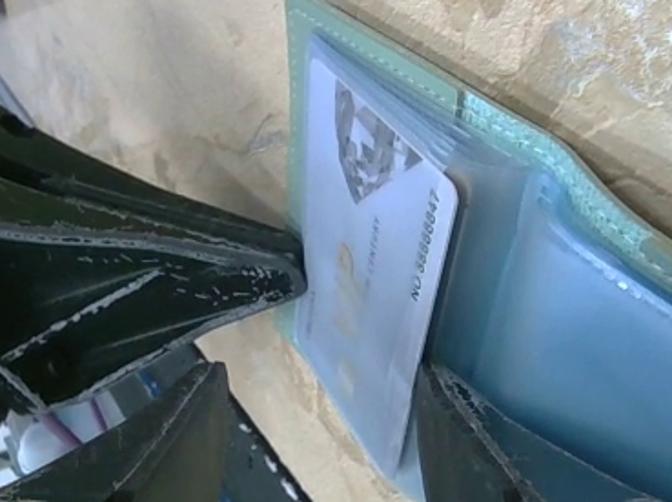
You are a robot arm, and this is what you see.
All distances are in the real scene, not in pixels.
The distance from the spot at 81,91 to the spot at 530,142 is 29 cm.
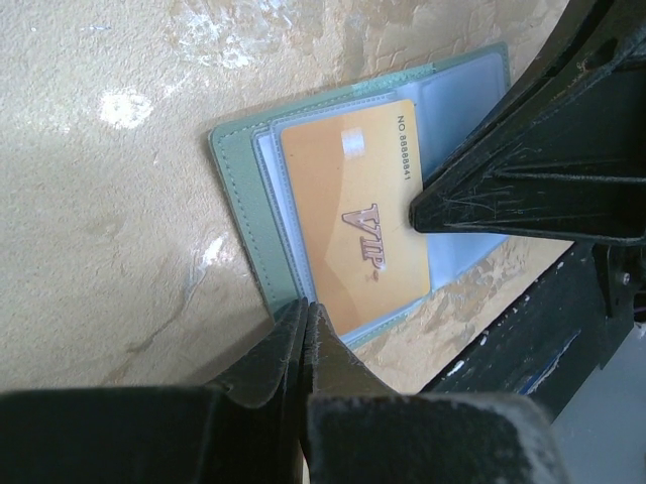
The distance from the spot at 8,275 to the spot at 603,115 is 18 cm.
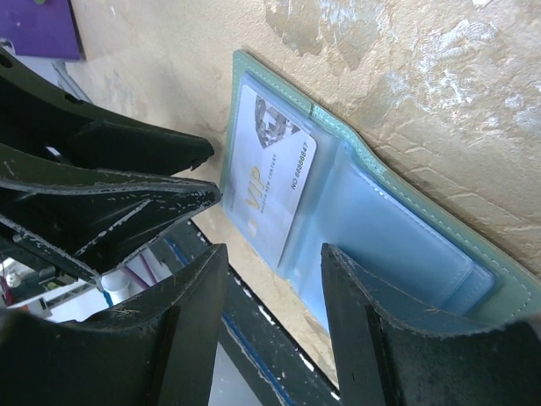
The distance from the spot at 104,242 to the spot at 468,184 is 18 cm.
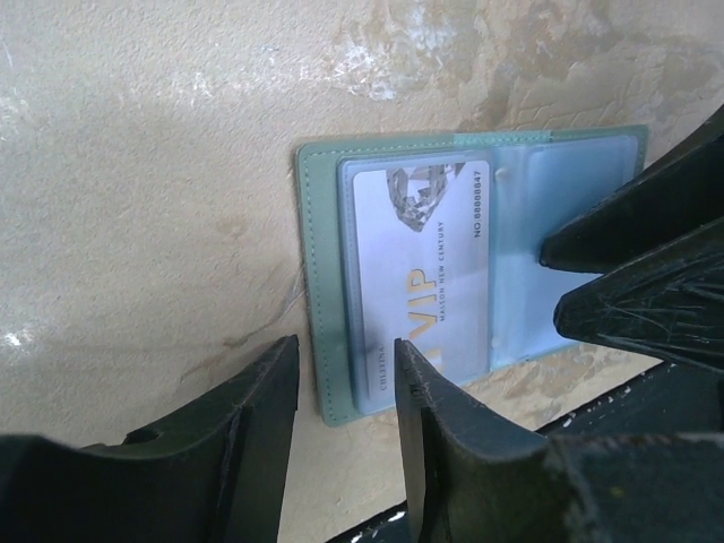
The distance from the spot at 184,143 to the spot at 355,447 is 13 cm.
